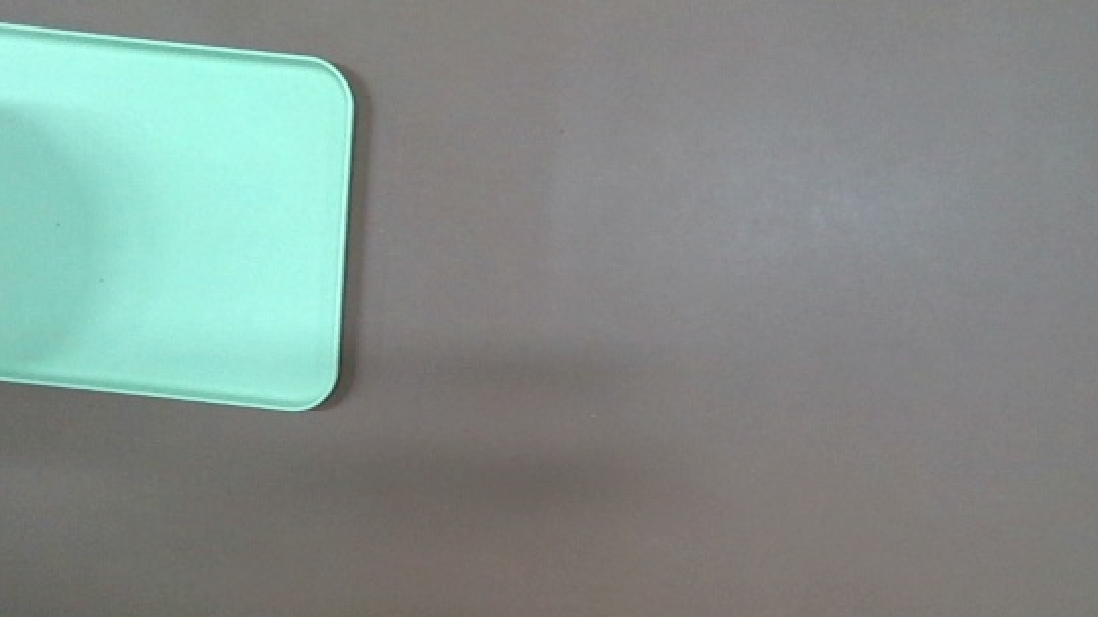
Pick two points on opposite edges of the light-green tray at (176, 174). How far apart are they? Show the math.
True span ≈ 26.8 cm
Edge pixels: (155, 396), (178, 45)
Apparent span = √((178 - 155)² + (396 - 45)²) = 352 px
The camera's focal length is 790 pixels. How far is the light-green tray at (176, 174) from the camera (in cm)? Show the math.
Distance = focal length × true span / apparent span = 790 × 26.8 / 352 = 60.1 cm
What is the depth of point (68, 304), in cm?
60.3
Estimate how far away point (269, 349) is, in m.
0.606
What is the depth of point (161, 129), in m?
0.588
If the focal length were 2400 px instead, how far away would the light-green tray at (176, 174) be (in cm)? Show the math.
Distance = focal length × true span / apparent span = 2400 × 26.8 / 352 = 182.7 cm
